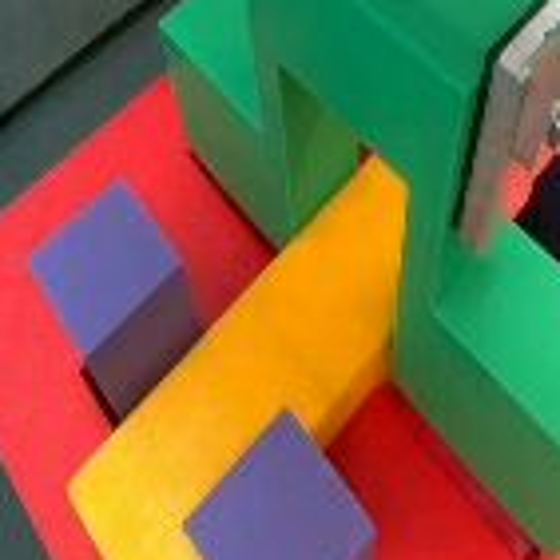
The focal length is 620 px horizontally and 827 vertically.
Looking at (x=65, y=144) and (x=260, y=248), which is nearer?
(x=260, y=248)

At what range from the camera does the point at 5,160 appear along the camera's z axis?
1.067ft

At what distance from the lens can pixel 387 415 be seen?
200mm

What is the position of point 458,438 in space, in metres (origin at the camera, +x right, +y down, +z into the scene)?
(0.051, 0.034, 0.176)

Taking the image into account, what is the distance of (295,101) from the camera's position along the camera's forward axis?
0.165 metres

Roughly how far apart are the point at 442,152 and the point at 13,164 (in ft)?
0.874

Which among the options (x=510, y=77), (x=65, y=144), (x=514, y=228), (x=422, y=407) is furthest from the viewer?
(x=65, y=144)

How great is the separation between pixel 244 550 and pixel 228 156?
0.349ft

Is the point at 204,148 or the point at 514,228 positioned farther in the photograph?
the point at 204,148

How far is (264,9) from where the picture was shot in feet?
0.478

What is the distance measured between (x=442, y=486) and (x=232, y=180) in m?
0.103

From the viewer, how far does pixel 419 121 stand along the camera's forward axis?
11.8cm

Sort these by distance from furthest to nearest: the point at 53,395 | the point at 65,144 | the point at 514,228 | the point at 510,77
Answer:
the point at 65,144
the point at 53,395
the point at 514,228
the point at 510,77

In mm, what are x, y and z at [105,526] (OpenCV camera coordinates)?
(-44, 47, 167)

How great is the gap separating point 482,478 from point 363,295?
0.171 ft

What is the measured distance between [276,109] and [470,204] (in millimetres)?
61

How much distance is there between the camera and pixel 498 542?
0.598 feet

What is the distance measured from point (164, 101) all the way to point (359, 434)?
0.131m

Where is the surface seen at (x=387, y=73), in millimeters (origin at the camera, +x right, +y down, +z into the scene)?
(21, -30, 119)

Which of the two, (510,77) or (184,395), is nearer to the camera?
(510,77)

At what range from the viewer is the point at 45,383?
0.703ft

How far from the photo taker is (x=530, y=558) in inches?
7.24

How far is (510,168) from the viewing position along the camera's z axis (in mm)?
115
